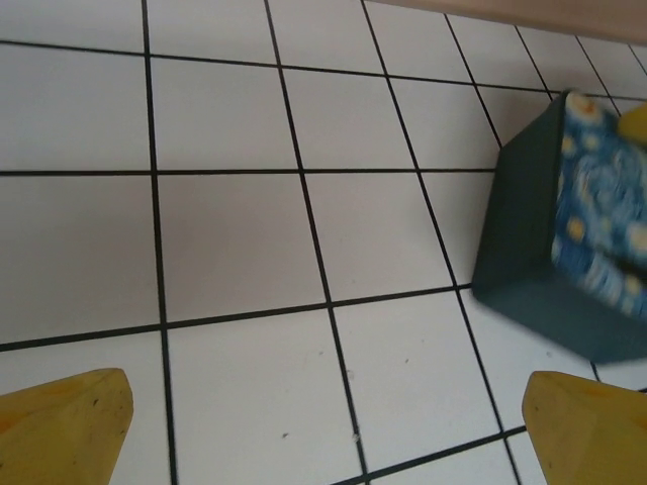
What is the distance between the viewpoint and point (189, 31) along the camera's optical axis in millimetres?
310

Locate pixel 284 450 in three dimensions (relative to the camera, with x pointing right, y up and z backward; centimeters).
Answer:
(-2.0, -11.1, -21.5)

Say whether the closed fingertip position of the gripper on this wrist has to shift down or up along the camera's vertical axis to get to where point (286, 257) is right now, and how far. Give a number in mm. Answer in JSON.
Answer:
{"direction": "up", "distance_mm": 26}

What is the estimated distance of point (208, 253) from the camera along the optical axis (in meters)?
0.245

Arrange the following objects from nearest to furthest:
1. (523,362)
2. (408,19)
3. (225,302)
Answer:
1. (225,302)
2. (523,362)
3. (408,19)

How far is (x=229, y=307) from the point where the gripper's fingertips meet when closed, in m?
0.153

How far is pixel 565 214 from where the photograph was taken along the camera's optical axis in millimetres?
243

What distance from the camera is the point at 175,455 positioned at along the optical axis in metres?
0.199

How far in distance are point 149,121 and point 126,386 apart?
222 mm

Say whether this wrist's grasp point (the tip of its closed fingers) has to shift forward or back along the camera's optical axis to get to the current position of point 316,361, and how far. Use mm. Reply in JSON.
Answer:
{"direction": "forward", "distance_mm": 145}

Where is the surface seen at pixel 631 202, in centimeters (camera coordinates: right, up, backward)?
(21.0, 2.9, -26.9)

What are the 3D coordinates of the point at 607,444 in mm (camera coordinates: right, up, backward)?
(49, -34, -68)

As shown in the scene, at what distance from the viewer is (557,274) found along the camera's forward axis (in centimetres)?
22.7

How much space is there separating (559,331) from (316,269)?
174mm

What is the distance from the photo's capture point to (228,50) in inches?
12.41

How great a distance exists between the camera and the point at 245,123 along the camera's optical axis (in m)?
0.292

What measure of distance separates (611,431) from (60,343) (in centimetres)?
22.9

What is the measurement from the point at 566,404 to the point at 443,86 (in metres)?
0.356

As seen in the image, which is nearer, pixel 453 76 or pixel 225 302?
pixel 225 302

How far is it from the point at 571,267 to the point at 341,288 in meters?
0.136

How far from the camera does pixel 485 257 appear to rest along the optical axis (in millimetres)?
293

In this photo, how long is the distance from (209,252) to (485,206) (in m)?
0.226

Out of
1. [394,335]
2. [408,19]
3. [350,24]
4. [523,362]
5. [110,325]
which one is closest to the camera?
[110,325]

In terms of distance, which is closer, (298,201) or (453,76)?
(298,201)

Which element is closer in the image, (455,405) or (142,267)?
(142,267)

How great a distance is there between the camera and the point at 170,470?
0.642 feet

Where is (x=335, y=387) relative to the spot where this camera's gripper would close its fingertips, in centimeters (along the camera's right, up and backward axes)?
(0.7, -5.0, -14.3)
